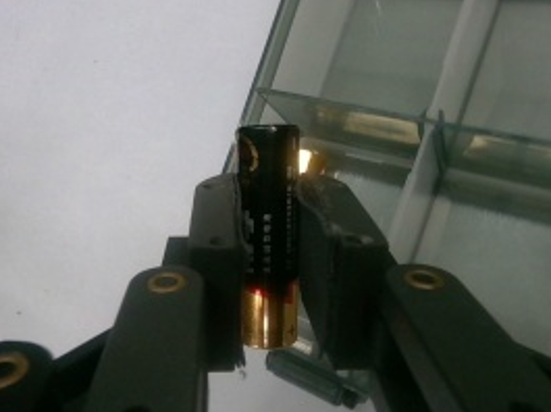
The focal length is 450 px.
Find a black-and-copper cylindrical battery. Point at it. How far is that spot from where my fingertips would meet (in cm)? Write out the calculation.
Where the fingertips would meet: at (270, 248), depth ≈ 11.2 cm
Black-and-copper cylindrical battery: at (267, 142), depth ≈ 8.9 cm
Forward = object depth - fingertip depth = 8.9 - 11.2 = -2.3 cm
Right of the fingertips ≈ -0.2 cm
Down from the fingertips ≈ -2.2 cm
Distance = √(forward² + right² + down²) = √((-2.3)² + (-0.2)² + (-2.2)²) = 3.2 cm
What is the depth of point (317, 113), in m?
0.13
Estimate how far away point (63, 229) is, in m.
0.21
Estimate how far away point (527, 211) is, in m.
0.13
